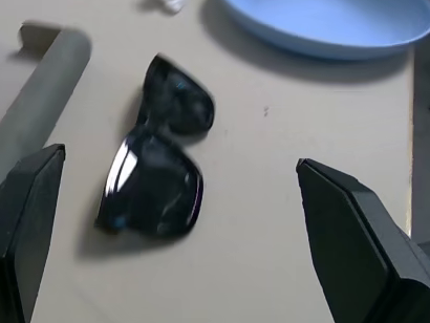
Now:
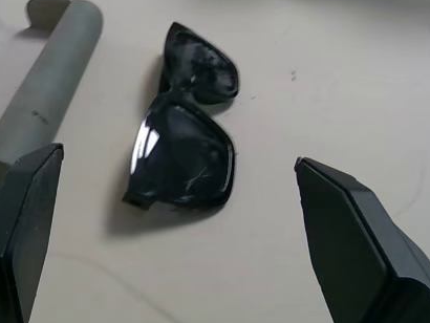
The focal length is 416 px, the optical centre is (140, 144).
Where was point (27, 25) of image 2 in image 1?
[20, 47]
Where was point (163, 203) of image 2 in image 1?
[131, 230]
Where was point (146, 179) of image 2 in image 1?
[117, 206]
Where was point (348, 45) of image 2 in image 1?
[321, 84]
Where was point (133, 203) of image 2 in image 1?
[104, 229]
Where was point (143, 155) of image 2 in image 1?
[116, 182]
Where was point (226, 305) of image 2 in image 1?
out of view
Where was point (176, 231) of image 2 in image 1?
[142, 256]
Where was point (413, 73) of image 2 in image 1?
[378, 115]
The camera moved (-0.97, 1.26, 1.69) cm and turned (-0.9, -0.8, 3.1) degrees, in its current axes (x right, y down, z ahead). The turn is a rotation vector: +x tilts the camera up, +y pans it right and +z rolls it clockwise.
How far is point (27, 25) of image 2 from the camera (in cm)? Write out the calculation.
Match in image 1: (20, 47)
Lens distortion: small
Corrected for the turn = (20, 47) rotated by (0.9, 0.8, -3.1) degrees = (21, 47)
Disparity in y = 47 − 25 = 22 px
Pixels from centre = 47 − 144 = -97 px
Depth = (focal length × move down − pixels from centre × move ahead) / disparity = (416 × 1.26 − (-97) × 1.69) / 22 = (524.16 − (-163.93)) / 22 = 688.09 / 22 = 31.3 cm
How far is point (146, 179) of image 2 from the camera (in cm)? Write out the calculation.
Match in image 1: (117, 206)
Lens distortion: small
Corrected for the turn = (117, 206) rotated by (0.9, 0.8, -3.1) degrees = (126, 200)
Disparity in y = 200 − 179 = 21 px
Pixels from centre = 200 − 144 = 56 px
Depth = (focal length × move down − pixels from centre × move ahead) / disparity = (416 × 1.26 − 56 × 1.69) / 21 = (524.16 − 94.64) / 21 = 429.52 / 21 = 20.5 cm
